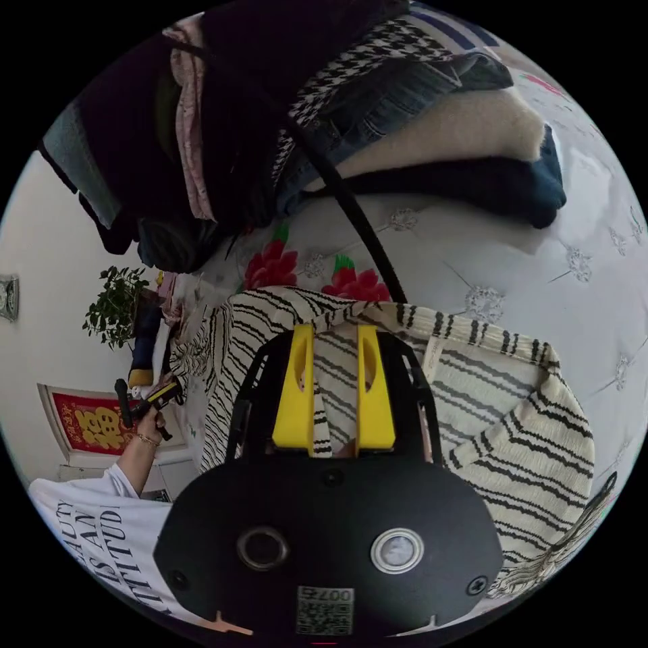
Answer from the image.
- In the actual world, pixel x=353, y=325 is how far from pixel x=343, y=310?
- ~1.5 cm
- In the actual world, pixel x=447, y=242 is how far from pixel x=420, y=347?
- ~8.7 cm
- In the actual world, pixel x=387, y=412 is how far from pixel x=241, y=315?
- ~21.5 cm
- What's the depth of pixel x=478, y=341 in this frame?
- ~9.8 cm
- which is nearer, pixel x=353, y=325 or pixel x=241, y=315
- Pixel x=353, y=325
- Pixel x=447, y=242: more than 6 cm from the lens or not?
- Yes
